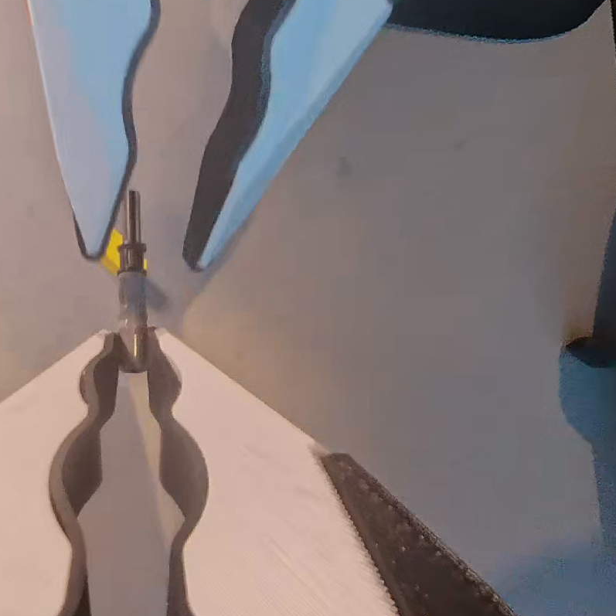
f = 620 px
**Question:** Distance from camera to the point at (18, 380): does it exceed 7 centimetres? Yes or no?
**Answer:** Yes

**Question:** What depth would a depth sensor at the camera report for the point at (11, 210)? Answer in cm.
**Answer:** Estimated at 17.8 centimetres.

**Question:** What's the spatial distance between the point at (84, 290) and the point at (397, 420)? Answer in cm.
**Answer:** Close to 10.2 centimetres.

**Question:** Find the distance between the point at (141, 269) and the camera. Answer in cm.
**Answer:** The point at (141, 269) sits about 15.2 centimetres away.

